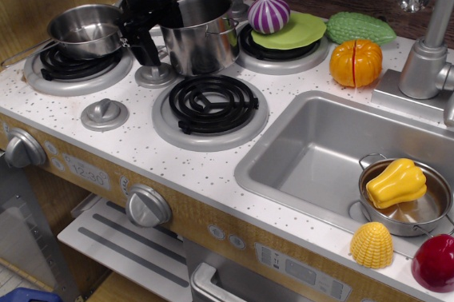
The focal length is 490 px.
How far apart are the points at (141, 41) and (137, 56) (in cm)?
3.0
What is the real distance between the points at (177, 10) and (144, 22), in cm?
5.1
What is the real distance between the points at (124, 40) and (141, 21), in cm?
3.6
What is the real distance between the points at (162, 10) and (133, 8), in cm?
4.3
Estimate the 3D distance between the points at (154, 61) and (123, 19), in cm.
5.8
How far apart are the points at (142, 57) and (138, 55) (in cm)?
0.5
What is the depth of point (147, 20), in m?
0.550
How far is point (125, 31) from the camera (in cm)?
52.5
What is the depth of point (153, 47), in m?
0.551
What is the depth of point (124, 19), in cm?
51.8
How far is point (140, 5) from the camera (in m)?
0.534
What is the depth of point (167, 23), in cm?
58.8
